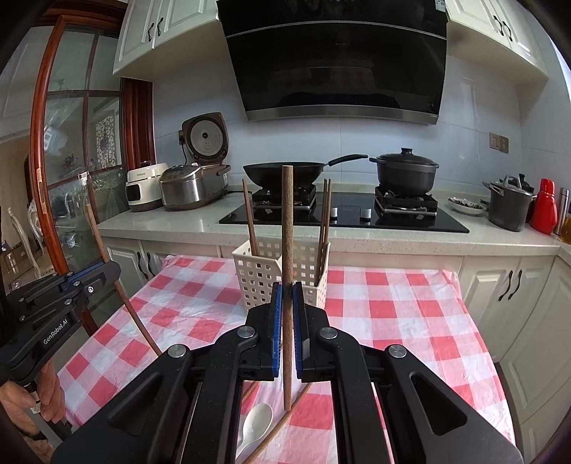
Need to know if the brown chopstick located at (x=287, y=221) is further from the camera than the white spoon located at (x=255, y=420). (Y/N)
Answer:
N
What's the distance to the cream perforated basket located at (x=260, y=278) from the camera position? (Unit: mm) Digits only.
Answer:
356
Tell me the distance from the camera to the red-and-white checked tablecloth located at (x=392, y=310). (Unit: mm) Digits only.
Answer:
398
